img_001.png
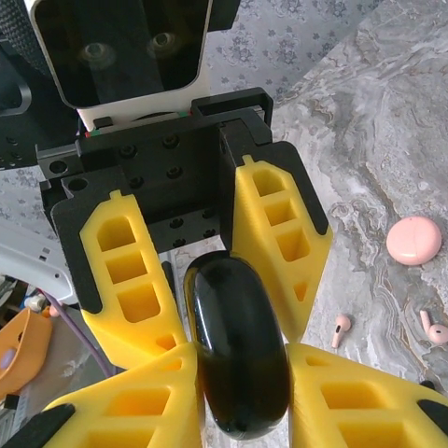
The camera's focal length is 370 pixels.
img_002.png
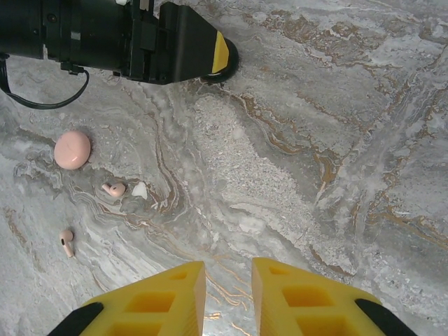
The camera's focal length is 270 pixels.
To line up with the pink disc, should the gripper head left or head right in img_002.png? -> Left
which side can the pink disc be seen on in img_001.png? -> Right
